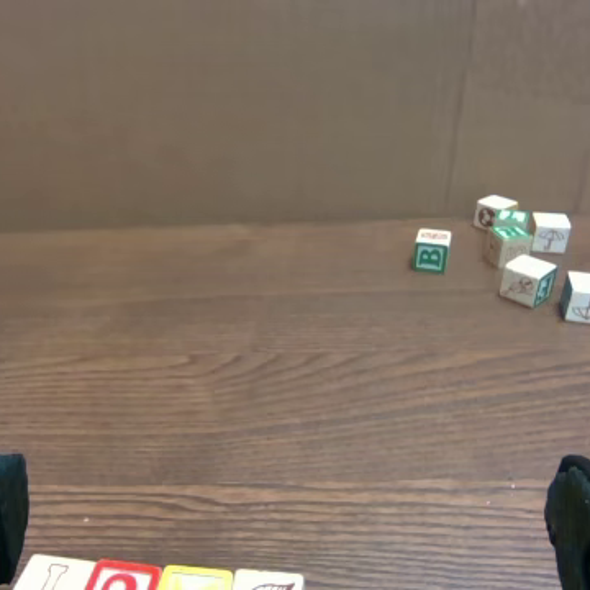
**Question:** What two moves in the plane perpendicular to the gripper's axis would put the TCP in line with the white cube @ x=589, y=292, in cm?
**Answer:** right: 23.9 cm, then down: 10.0 cm

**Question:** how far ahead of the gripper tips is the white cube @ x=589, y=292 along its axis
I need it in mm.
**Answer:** approximately 287 mm

